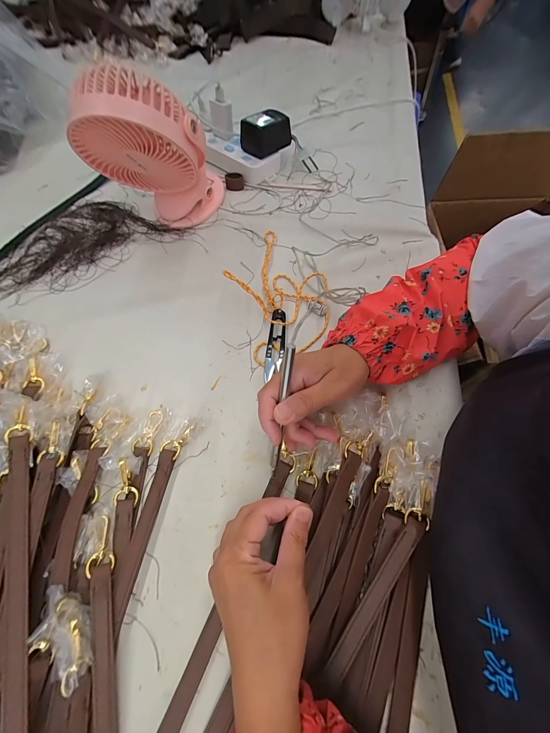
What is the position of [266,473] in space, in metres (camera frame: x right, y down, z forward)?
(-0.008, 0.111, 0.304)

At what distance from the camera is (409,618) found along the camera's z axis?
0.24m

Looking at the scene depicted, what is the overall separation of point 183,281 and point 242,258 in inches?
3.52

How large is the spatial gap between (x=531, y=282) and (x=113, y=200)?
551 millimetres

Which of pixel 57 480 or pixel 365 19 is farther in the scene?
pixel 365 19

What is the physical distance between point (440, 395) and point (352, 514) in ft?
0.55

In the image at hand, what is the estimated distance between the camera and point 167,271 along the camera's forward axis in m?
0.41

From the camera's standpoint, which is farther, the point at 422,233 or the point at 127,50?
the point at 127,50

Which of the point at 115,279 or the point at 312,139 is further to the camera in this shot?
the point at 312,139

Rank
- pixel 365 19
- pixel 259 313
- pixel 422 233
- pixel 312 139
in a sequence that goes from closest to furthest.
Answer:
pixel 259 313 < pixel 422 233 < pixel 312 139 < pixel 365 19

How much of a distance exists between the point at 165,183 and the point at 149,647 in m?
0.50

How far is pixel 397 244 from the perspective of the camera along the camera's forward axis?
16.96 inches

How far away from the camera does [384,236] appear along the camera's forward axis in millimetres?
436

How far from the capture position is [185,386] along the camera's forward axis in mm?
350

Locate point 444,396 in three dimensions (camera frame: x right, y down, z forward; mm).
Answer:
(191, 34, 331)

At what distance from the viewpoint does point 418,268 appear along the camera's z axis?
0.33 meters

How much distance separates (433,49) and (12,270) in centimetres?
197.0

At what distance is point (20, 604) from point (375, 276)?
497mm

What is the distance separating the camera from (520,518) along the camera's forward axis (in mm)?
180

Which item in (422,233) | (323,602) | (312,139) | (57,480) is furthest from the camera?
(312,139)

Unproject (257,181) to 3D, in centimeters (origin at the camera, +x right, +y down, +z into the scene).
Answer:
(-2.9, -30.2, 48.2)

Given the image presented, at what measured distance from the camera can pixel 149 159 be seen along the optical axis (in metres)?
0.34

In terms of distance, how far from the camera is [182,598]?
0.26 metres
